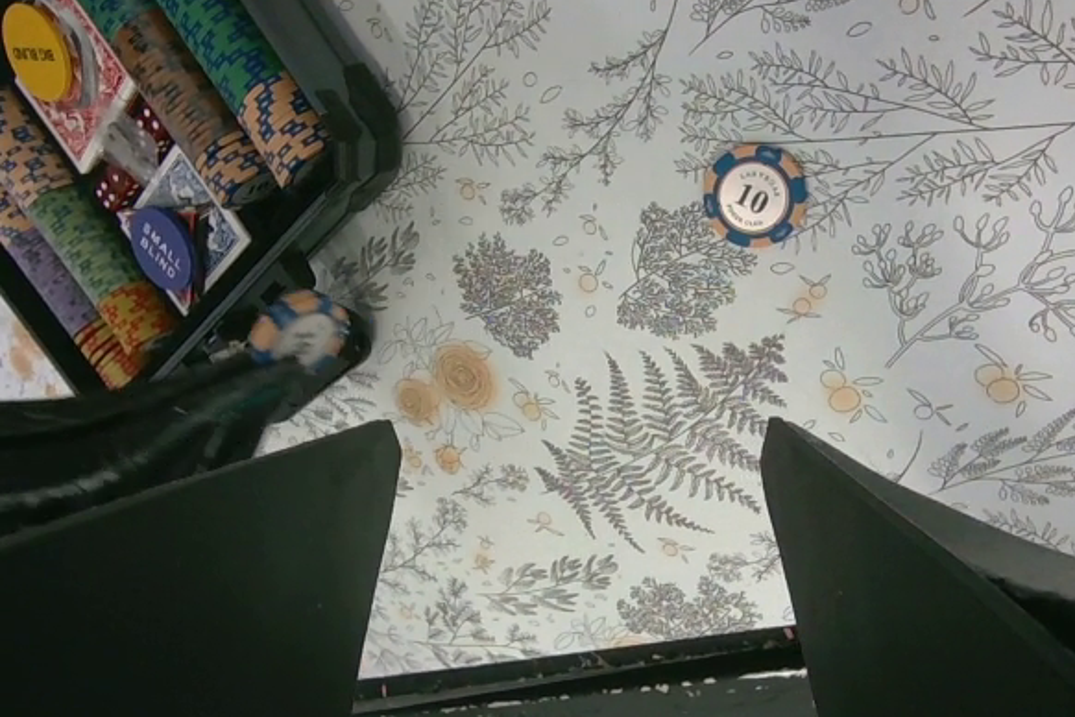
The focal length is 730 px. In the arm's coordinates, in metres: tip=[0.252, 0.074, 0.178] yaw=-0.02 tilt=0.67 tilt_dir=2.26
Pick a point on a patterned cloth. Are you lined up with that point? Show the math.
Patterned cloth: pixel (961, 76)
Going straight down, the gripper lands at: (772, 253)
Error right in the image ≈ 0.058 m
Error up in the image ≈ 0.067 m
Image right, in the arm's axes = (cos(yaw), sin(yaw)) = (cos(-0.02), sin(-0.02)) = (1.000, -0.020)
Image up, in the arm's axes = (-sin(yaw), cos(yaw)) = (0.020, 1.000)
Move = error right · image right + error up · image up = 0.058 · (1.000, -0.020) + 0.067 · (0.020, 1.000) = (0.059, 0.066) m
New position = tip + move = (0.252, 0.074) + (0.059, 0.066) = (0.311, 0.140) m
Length of the move = √(0.059² + 0.066²) = 0.089 m
Lined up (within 0.02 m)? 0.089 ≥ 0.02, so no
